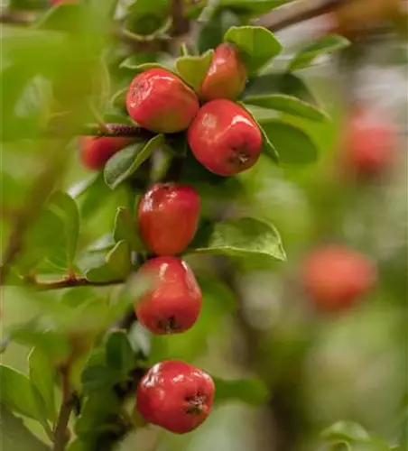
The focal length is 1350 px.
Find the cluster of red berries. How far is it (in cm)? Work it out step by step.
Position in the image: (173, 203)
Opposite edges: (165, 427), (219, 46)
Size in the image = sqrt((219 - 165)^2 + (427 - 46)^2) = 385 px
True size: about 3.9 cm
Depth = focal length * true size / size in the image = 1350 * 3.9 / 385 = 13.7 cm
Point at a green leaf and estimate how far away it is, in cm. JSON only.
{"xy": [239, 239], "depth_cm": 14.5}
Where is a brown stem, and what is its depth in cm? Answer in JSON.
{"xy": [69, 283], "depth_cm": 13.9}
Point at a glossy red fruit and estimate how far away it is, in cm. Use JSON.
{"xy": [175, 396], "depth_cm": 13.8}
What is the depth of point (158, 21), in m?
0.16
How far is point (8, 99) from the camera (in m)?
0.11
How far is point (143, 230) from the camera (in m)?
0.14
